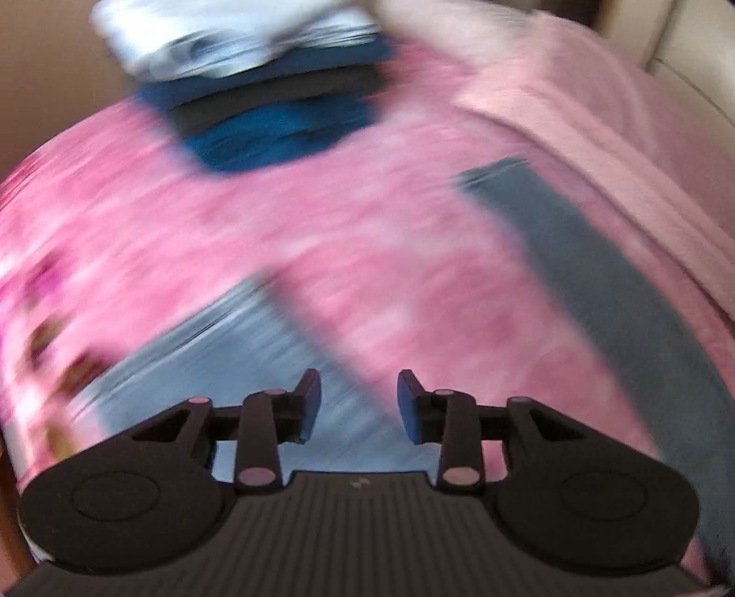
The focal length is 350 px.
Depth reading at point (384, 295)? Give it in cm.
approximately 26.3 centimeters
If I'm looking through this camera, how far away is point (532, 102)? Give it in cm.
approximately 40.2 centimeters
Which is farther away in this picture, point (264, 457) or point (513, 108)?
point (513, 108)
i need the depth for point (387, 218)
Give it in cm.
approximately 30.7 centimeters
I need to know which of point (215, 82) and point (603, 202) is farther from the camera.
point (603, 202)
